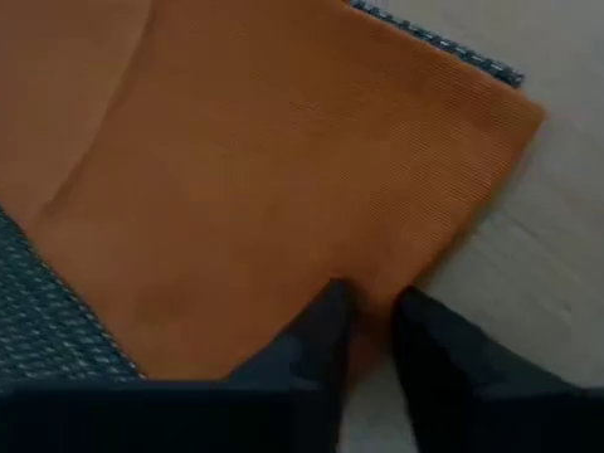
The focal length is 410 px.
### Which is closer to where the photo was taken from, point 375,394 or point 141,146?
A: point 141,146
B: point 375,394
B

### Which is closer to where the photo was taken from, point 438,258 or point 86,162?
A: point 86,162
B: point 438,258
B

### Which is closer to where the photo was taken from, point 42,337 or point 516,266?
A: point 516,266
B: point 42,337
A

